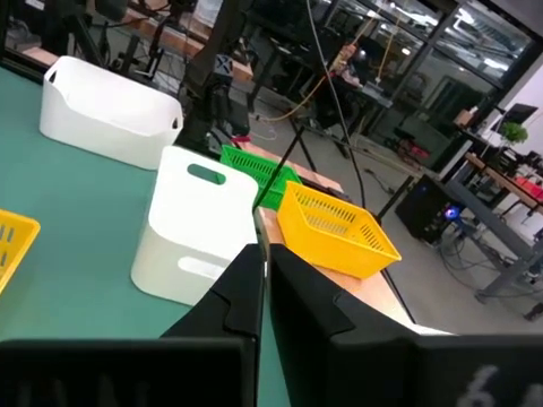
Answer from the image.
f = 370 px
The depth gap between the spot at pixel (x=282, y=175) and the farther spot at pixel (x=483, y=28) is 3.5 metres.
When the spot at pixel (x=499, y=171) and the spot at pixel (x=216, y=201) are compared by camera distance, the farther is the spot at pixel (x=499, y=171).
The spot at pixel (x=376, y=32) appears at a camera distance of 3.9 metres.
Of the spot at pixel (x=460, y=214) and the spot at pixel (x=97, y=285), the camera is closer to the spot at pixel (x=97, y=285).
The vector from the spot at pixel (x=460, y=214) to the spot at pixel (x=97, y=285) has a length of 3.8 metres.
